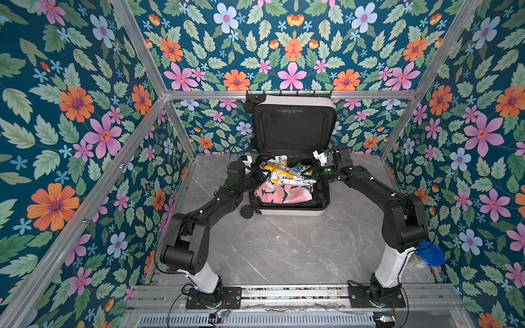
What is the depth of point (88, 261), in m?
0.600
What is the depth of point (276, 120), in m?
0.909
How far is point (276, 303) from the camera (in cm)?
73.9
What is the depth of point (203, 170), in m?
1.171
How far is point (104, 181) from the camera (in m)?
0.613
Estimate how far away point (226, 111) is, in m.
1.024
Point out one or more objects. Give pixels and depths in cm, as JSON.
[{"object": "aluminium mounting rail", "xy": [142, 299], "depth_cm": 76.3}]
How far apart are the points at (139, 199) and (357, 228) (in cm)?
95.3
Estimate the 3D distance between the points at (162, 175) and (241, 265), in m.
0.573
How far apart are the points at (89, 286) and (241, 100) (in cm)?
88.0
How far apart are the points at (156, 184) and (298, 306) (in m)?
0.800
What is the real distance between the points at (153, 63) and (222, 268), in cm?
90.6
